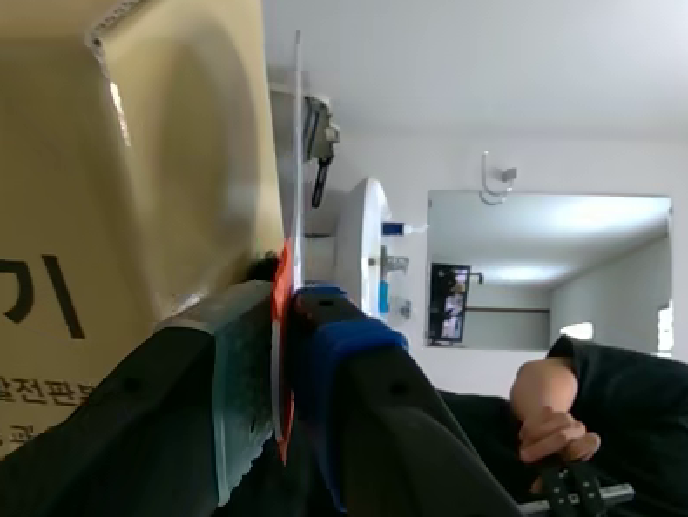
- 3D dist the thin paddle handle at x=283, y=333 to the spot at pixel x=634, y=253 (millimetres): 2732
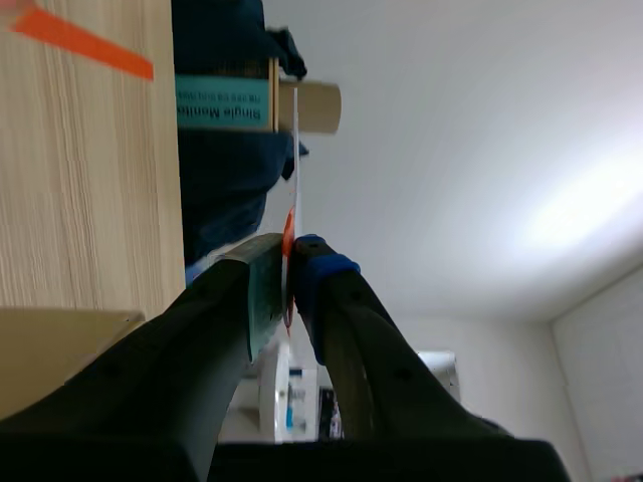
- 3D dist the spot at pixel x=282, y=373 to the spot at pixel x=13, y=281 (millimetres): 2123
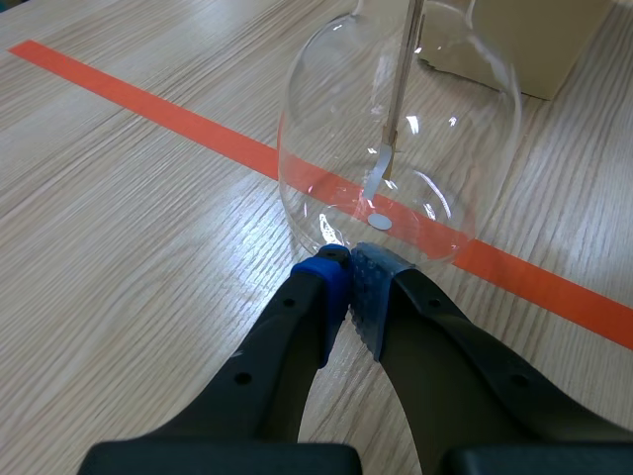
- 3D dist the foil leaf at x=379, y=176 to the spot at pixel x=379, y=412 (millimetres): 145
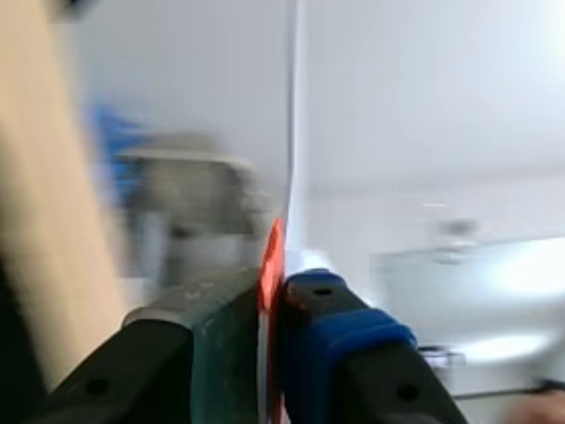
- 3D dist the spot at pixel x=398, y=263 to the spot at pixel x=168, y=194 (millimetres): 745
